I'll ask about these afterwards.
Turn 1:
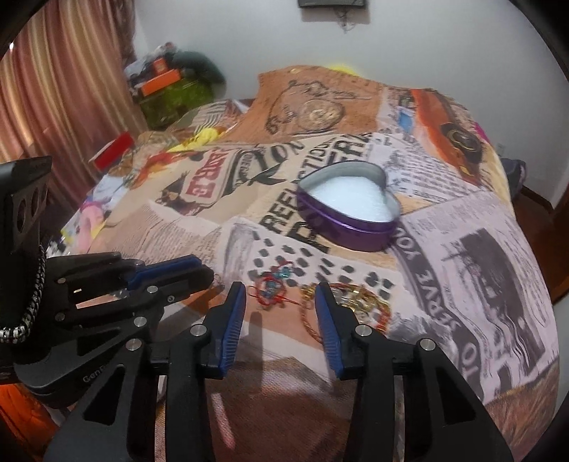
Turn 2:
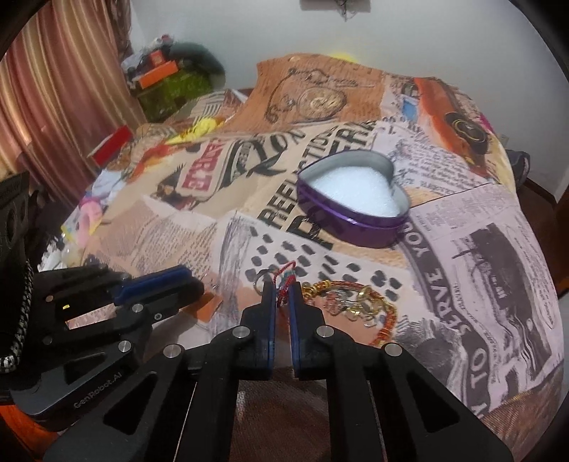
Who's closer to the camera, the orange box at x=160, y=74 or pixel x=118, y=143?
pixel x=118, y=143
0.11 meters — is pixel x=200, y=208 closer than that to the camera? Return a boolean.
false
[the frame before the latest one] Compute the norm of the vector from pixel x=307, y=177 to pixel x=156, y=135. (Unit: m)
around 0.954 meters
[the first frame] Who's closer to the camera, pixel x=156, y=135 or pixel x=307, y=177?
pixel x=307, y=177
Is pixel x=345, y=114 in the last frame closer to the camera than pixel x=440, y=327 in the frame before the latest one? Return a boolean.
false
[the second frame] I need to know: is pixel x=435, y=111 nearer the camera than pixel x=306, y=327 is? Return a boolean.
false
